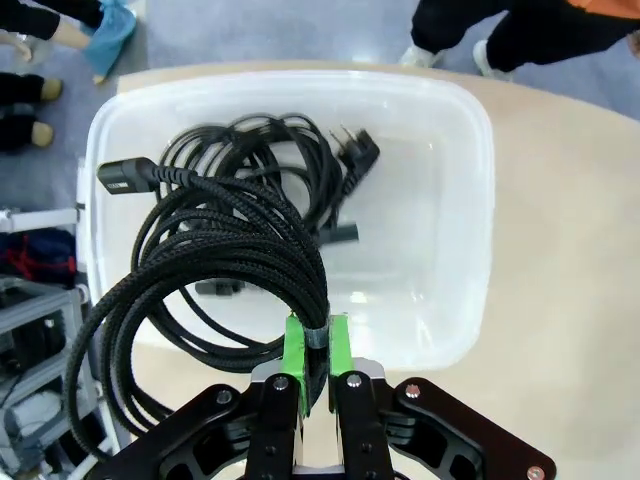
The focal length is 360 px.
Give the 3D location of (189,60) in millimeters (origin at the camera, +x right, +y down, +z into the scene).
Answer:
(-512, -735, 1244)

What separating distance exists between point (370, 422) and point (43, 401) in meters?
2.049

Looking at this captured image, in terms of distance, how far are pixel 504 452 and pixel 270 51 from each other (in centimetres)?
139.2

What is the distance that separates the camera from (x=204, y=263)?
4.98 inches

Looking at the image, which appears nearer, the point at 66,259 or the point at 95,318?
the point at 95,318

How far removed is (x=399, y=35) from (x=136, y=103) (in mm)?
1183

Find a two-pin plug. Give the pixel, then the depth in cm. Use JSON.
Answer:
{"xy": [362, 149], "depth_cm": 31.2}

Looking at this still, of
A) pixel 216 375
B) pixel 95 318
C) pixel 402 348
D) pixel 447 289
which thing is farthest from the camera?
pixel 216 375

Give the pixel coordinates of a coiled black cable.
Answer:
(215,249)

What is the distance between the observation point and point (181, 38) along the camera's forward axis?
123.5cm

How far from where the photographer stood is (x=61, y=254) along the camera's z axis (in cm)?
130.1

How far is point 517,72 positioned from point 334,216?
48.01 inches

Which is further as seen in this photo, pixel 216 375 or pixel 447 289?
pixel 216 375

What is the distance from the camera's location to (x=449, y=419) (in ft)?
0.290

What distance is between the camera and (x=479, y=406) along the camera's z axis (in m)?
0.376

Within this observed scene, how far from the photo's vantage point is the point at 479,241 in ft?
0.814

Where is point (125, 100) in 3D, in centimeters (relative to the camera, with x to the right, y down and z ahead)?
(-16.3, -12.3, 25.9)

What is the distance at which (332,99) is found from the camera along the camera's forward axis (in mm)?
270

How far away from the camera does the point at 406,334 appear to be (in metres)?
0.343
